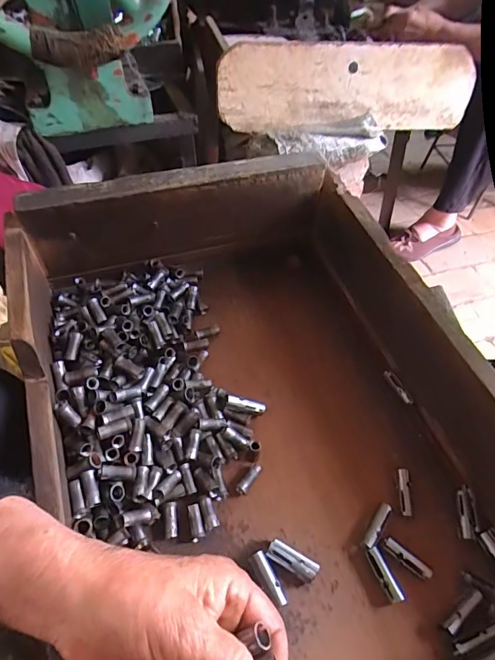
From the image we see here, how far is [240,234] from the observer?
48.5cm

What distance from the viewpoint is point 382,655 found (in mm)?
288

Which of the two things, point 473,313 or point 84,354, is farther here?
point 473,313

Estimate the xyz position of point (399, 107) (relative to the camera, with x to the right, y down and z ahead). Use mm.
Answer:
(308, -452, 868)

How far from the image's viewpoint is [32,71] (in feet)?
2.755

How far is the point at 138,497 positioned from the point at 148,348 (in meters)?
0.134

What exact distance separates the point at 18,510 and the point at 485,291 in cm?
119.0

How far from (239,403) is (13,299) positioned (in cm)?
19.8

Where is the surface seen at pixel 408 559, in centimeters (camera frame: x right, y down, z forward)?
(11.9, 16.9, 31.5)

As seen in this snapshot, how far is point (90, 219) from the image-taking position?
39.7cm

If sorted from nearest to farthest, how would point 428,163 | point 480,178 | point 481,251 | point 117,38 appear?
point 117,38 → point 480,178 → point 481,251 → point 428,163

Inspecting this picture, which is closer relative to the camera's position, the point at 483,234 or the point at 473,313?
the point at 473,313

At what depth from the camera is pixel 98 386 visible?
348 millimetres

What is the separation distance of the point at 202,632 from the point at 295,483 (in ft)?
0.570

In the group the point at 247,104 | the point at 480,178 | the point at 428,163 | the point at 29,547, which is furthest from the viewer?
the point at 428,163

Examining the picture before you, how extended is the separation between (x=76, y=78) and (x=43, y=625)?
0.752m

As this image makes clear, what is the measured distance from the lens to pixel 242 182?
0.424 metres

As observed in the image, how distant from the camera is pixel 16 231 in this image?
37.9cm

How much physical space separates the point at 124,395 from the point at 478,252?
1205 mm

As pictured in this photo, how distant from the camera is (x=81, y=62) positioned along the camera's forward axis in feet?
2.193

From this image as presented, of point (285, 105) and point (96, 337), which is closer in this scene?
point (96, 337)

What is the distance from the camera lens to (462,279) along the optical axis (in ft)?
3.812

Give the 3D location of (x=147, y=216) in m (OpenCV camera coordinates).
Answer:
(-0.097, -0.110, 0.413)
